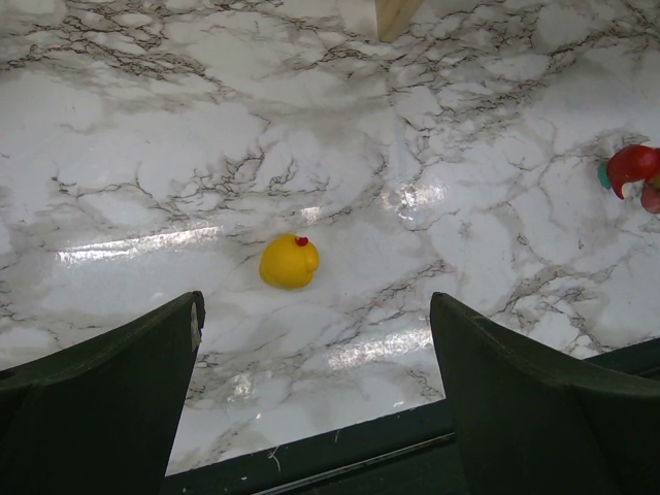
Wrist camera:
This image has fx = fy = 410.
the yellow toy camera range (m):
0.265
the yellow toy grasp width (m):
0.037
